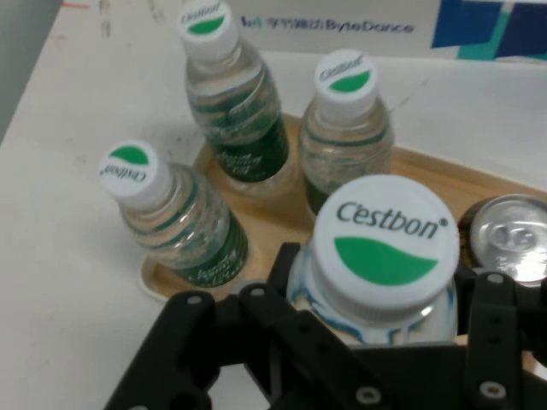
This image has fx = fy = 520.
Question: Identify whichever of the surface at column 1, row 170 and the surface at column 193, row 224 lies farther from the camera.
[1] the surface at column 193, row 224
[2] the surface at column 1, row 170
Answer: 2

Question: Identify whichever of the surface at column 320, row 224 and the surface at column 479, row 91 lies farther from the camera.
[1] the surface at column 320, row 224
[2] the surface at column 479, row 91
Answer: 2

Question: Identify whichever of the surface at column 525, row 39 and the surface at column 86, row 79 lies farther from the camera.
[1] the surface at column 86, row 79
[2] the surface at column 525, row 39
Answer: 1

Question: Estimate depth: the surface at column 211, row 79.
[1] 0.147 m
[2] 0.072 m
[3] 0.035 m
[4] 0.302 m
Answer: 4

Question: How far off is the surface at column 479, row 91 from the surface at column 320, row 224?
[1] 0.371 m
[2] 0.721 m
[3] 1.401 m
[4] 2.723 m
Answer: 1

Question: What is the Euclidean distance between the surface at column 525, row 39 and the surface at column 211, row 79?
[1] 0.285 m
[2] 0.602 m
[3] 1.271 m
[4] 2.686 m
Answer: 1

